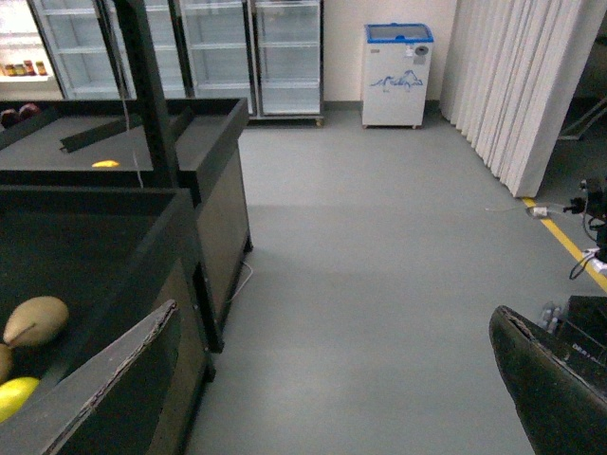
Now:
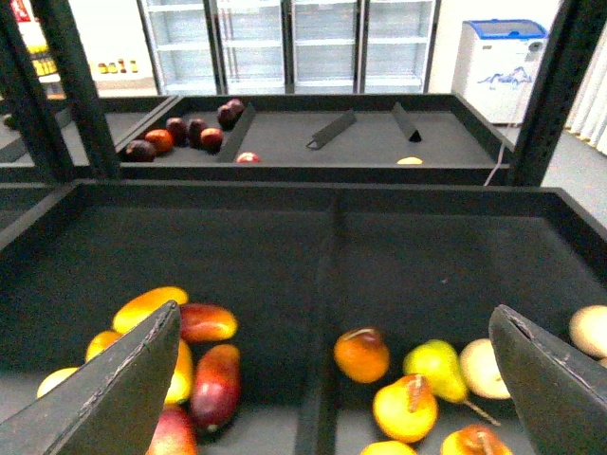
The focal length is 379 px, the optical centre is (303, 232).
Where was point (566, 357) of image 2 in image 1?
on the gripper
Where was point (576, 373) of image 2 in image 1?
on the gripper
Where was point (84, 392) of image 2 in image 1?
on the gripper
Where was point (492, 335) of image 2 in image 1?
on the gripper
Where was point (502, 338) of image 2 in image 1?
on the gripper
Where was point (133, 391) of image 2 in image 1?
on the gripper
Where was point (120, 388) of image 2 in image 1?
on the gripper
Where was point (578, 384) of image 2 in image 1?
on the gripper
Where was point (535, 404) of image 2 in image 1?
on the gripper
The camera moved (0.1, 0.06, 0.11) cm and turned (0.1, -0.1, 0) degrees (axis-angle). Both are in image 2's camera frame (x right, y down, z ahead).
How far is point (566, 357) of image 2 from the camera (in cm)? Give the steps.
Same point in image 1: it moves with the camera, so can't triangulate
Depth by eye ~ 7.7 cm
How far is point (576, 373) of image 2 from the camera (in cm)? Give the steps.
Same point in image 1: it moves with the camera, so can't triangulate
Depth by eye ~ 7.3 cm
